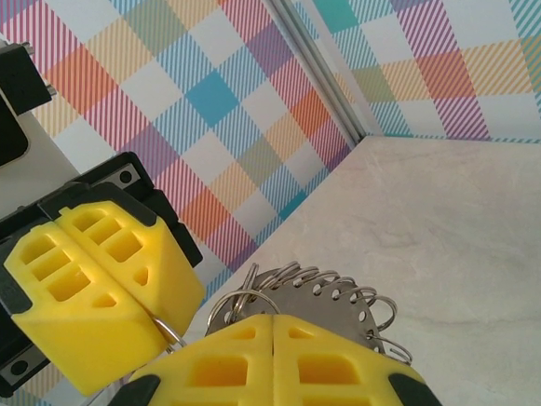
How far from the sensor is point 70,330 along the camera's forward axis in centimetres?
9.7

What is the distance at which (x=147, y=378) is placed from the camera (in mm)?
63

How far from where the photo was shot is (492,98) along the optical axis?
59.2 centimetres

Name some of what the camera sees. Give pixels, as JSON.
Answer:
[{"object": "keyring", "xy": [358, 289]}]

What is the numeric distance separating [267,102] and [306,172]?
7.81 inches

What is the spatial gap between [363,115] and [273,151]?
0.238 meters

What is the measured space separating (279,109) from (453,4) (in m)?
0.404

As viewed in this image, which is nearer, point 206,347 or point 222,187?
point 206,347

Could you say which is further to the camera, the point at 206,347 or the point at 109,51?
the point at 109,51

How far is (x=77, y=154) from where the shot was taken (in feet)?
2.159

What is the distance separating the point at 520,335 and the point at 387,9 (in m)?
0.522

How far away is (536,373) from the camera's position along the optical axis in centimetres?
35.7

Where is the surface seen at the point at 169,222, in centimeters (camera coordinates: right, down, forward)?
(-5.0, 0.9, 18.2)

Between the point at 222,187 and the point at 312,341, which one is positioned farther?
the point at 222,187

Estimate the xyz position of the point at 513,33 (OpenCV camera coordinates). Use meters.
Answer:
(0.332, -0.231, 0.495)

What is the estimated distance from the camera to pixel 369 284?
1.821ft

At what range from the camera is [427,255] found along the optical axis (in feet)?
1.743

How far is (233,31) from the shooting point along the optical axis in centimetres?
75.3
